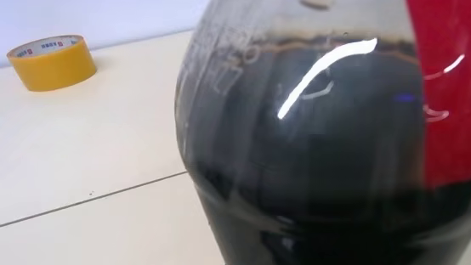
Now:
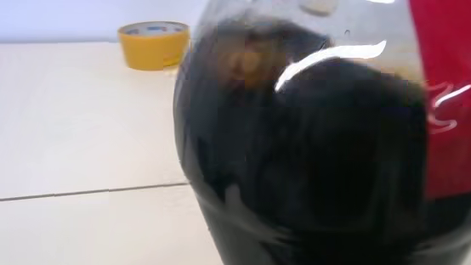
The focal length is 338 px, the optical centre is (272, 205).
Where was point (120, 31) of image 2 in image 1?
[10, 54]
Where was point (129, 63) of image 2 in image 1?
[28, 86]
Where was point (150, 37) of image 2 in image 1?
[42, 56]
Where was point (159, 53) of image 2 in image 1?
[56, 71]
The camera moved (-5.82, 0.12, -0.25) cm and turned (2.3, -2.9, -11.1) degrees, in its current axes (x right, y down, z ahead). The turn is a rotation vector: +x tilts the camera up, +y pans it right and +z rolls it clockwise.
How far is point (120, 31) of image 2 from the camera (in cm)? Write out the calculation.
Match in image 1: (10, 54)
Lens distortion: too large to triangulate
Depth by eye ≈ 41.2 cm
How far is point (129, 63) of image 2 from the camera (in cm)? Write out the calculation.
Match in image 1: (28, 86)
Lens distortion: too large to triangulate
Depth by eye ≈ 40.9 cm
